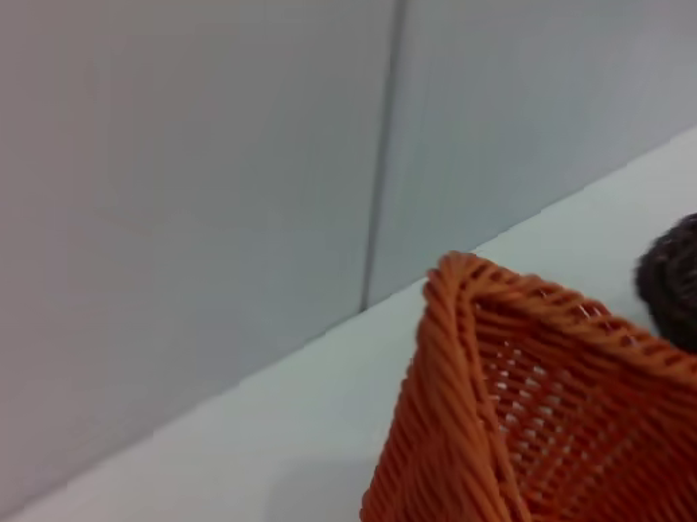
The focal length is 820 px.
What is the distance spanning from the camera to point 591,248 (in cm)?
61.0

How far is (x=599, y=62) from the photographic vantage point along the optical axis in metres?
0.581

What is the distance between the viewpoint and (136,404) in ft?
1.363

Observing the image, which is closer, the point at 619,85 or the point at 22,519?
the point at 22,519

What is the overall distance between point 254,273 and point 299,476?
0.352 feet

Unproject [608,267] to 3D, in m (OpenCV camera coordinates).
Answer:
(0.184, 0.004, 0.593)

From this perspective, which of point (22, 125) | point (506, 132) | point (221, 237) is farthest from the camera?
point (506, 132)

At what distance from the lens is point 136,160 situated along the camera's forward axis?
13.40 inches

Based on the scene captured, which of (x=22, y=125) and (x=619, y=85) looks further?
(x=619, y=85)

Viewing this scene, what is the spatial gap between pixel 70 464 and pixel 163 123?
181mm

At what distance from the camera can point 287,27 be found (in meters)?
0.365

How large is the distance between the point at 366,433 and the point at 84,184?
0.205 meters

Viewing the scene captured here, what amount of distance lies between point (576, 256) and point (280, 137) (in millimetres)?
290

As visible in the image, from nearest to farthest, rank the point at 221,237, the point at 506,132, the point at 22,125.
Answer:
the point at 22,125
the point at 221,237
the point at 506,132

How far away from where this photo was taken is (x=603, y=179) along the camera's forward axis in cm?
68.8

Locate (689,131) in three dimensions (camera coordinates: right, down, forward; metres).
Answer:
(0.309, -0.118, 0.767)

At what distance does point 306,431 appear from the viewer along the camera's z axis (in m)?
0.440

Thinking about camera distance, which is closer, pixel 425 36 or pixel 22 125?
pixel 22 125

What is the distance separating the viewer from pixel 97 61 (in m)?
0.305

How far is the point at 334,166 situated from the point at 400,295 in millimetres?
135

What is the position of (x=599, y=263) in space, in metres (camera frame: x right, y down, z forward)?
(0.179, 0.002, 0.596)

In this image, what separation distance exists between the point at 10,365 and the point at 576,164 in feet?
1.476

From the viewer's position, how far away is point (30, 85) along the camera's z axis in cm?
29.1
